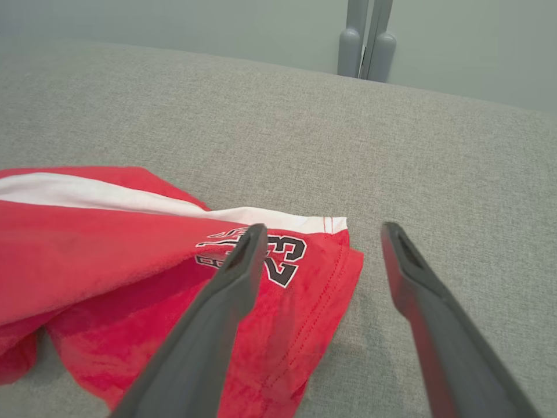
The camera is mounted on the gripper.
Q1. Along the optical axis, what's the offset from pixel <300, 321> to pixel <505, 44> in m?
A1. 0.289

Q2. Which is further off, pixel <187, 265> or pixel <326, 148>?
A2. pixel <326, 148>

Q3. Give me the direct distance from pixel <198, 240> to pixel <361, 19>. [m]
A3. 0.548

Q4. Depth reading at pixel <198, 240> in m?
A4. 0.164

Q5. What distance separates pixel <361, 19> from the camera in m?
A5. 0.514

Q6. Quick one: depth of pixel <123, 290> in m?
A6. 0.182

